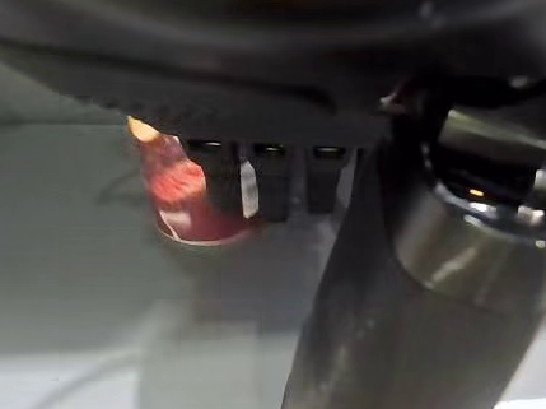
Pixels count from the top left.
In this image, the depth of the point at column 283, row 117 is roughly 7.1 cm.
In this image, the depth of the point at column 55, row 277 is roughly 19.7 cm.
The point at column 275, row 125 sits 7.6 cm from the camera.
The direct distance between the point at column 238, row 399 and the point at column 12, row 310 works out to 11.1 cm.
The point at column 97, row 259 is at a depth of 20.5 cm.
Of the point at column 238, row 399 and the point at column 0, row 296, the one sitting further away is the point at column 0, row 296.
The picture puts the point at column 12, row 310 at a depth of 18.3 cm.
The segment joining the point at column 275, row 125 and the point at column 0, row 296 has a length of 17.6 cm.
